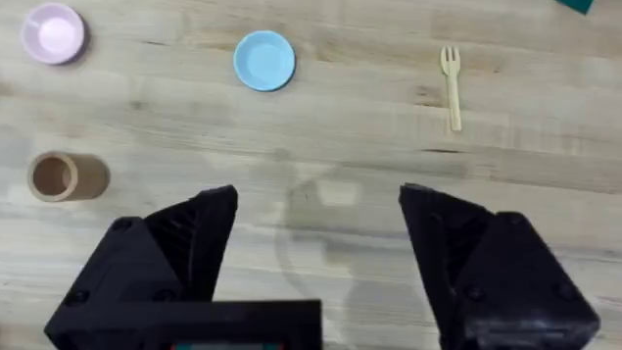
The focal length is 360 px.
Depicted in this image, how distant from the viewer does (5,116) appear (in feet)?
1.53

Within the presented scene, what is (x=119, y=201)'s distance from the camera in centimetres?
46.7

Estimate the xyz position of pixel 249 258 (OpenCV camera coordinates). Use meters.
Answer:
(-0.080, 0.108, 0.468)

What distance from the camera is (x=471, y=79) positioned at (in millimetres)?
479

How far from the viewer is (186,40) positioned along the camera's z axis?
0.47 metres

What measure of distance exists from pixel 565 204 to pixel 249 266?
1.410 ft

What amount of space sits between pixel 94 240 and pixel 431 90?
482 millimetres

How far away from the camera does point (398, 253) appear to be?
47.2 centimetres

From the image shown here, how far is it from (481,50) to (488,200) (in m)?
0.20

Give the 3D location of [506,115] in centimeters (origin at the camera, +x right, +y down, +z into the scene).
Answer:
(26.4, -8.1, 47.9)

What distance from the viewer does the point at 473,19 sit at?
1.577 ft

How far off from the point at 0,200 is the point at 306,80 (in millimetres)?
421

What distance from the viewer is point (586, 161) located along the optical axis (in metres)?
0.48

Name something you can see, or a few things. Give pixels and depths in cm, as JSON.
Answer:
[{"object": "tan cylindrical cup", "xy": [67, 176], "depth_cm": 44.7}, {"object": "light blue plate", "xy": [263, 61], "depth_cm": 46.9}, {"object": "wooden fork", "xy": [451, 87], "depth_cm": 47.4}, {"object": "pink plate", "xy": [53, 34], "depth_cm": 46.5}]

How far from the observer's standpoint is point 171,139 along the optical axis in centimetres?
47.0
